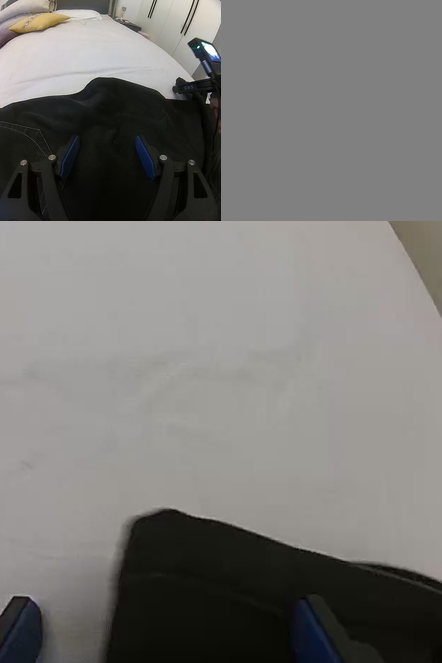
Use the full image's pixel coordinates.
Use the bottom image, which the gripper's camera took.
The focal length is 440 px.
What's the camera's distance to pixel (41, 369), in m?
Close to 0.17 meters.
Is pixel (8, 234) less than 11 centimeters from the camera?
Nope.
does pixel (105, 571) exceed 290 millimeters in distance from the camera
Nope.
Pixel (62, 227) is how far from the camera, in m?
It's 0.22 meters away.
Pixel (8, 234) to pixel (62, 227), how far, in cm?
That's roughly 3 centimeters.
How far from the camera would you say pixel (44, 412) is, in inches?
6 inches.
